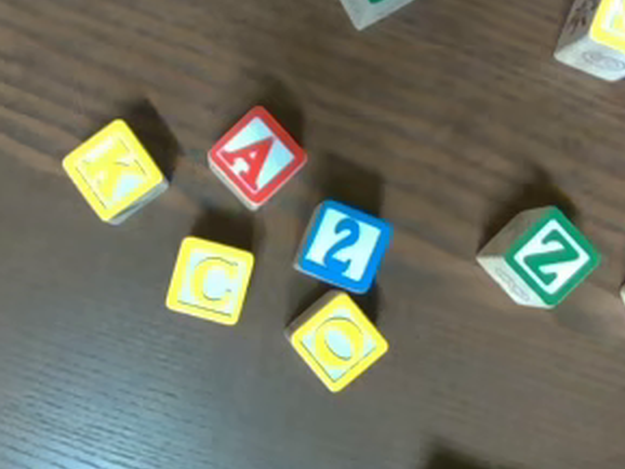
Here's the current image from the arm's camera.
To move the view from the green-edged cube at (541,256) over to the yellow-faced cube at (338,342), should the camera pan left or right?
left

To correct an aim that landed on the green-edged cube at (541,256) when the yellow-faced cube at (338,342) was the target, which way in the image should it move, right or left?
left

